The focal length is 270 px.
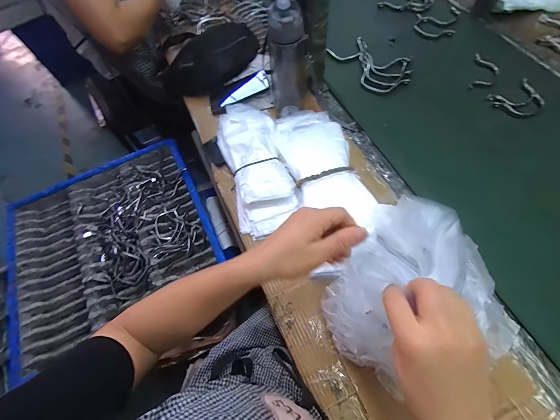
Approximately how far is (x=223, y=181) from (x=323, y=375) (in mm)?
423

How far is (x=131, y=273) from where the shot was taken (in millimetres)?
759

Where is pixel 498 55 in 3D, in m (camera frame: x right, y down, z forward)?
(0.549, -0.387, 0.679)

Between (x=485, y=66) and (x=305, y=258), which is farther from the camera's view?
(x=485, y=66)

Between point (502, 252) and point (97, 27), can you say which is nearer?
point (502, 252)

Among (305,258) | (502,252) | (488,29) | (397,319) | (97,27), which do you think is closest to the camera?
(397,319)

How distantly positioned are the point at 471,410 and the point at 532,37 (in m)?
0.925

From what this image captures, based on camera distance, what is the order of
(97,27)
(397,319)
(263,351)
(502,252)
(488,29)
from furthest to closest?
(488,29) > (97,27) > (502,252) > (263,351) > (397,319)

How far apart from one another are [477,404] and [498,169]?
553mm

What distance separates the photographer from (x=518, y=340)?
1.391 ft

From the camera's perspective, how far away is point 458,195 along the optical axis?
2.040ft

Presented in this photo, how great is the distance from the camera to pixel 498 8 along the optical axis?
730mm

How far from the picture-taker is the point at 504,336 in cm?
39.9

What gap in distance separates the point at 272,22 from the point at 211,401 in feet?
1.799

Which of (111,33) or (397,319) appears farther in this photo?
(111,33)

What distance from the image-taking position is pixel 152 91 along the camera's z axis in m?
0.970

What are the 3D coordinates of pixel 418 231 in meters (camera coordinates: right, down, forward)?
(0.201, 0.031, 0.392)

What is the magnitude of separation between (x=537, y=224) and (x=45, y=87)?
2944 mm

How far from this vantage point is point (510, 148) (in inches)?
22.90

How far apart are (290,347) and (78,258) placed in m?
0.684

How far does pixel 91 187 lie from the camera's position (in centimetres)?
90.6

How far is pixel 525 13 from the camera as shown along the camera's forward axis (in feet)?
2.439

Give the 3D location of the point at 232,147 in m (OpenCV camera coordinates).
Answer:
(-0.102, -0.134, 0.582)
